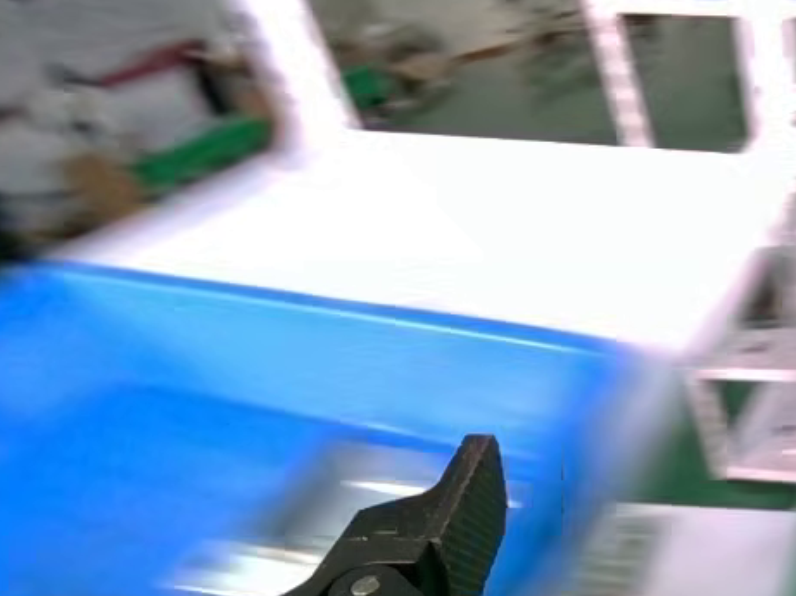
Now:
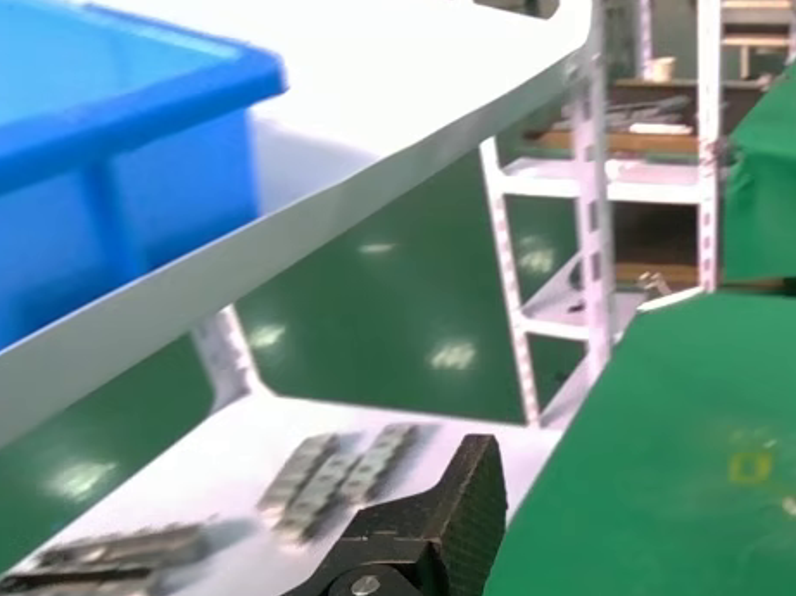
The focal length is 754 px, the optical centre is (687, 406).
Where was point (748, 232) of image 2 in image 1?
out of view
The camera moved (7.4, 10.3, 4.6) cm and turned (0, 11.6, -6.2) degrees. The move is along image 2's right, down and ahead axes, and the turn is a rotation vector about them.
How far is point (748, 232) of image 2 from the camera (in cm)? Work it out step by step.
Same point in image 1: out of view, so can't triangulate
Depth by eye: about 162.7 cm
